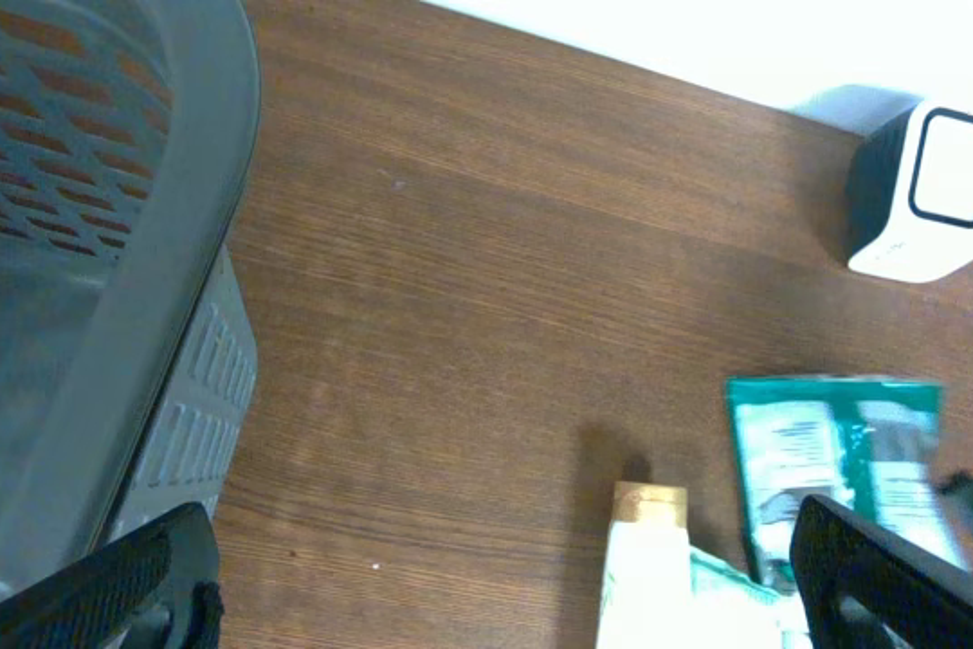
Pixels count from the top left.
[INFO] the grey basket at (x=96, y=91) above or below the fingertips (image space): above
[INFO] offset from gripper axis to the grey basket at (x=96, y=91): left: 14.6 centimetres; up: 5.7 centimetres
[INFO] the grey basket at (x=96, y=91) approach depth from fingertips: 15.0 centimetres
